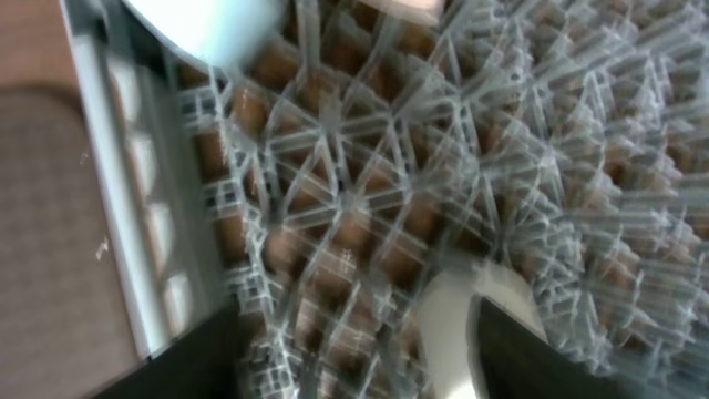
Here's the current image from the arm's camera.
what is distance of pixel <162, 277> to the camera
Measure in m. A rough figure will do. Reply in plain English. The distance between the lens and pixel <162, 277> is 0.19 meters.
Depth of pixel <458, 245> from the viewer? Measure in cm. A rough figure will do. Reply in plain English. Measured from the camera, pixel <458, 245> is 27 centimeters away.
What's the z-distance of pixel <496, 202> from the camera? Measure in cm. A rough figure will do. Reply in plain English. The range from the camera to pixel <496, 202> is 27 centimeters.
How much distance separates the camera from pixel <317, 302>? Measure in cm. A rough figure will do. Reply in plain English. Pixel <317, 302> appears at a camera distance of 26 centimeters.
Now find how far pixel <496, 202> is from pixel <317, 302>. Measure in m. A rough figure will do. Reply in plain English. In the real scene, pixel <317, 302> and pixel <496, 202> are separated by 0.15 meters, point to point.
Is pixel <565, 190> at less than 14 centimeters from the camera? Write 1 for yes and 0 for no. 0
